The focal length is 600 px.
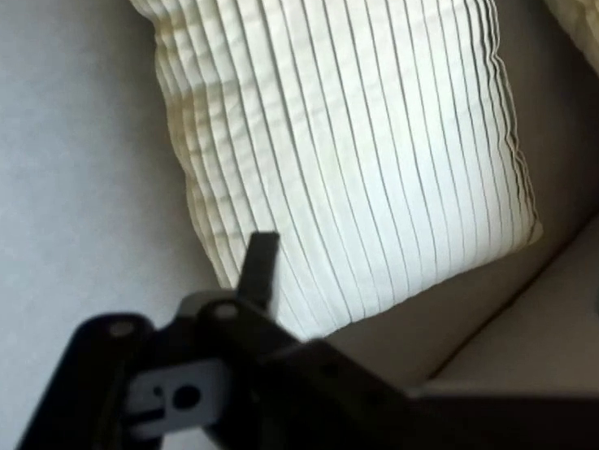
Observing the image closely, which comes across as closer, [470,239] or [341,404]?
[341,404]

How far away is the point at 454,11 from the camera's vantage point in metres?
0.427

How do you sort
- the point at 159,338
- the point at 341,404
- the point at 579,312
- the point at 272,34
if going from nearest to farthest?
1. the point at 341,404
2. the point at 159,338
3. the point at 272,34
4. the point at 579,312

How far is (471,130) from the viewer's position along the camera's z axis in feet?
1.457

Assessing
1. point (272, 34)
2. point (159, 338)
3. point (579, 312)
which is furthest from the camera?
point (579, 312)

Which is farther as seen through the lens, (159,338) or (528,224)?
(528,224)

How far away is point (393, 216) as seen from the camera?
0.437m

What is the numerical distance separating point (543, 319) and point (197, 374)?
469 mm

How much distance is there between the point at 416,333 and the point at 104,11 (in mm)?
394

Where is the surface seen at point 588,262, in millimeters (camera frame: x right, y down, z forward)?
(257, 33, 526)

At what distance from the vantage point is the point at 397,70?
1.358 ft

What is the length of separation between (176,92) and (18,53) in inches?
6.12

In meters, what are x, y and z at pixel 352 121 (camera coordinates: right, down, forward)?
(0.037, -0.072, 0.409)

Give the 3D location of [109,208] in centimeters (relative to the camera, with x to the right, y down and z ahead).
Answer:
(-16.0, -1.4, 50.8)

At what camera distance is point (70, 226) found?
1.668 feet

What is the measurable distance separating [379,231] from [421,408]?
1.175 ft

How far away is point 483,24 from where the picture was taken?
44.0 cm

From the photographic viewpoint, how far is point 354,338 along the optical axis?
56.1 cm

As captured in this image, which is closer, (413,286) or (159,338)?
(159,338)

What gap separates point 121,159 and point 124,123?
3.0 cm

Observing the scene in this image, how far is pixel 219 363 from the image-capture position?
4.38 inches

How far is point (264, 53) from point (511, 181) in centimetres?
22.1

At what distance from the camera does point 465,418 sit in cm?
9.1
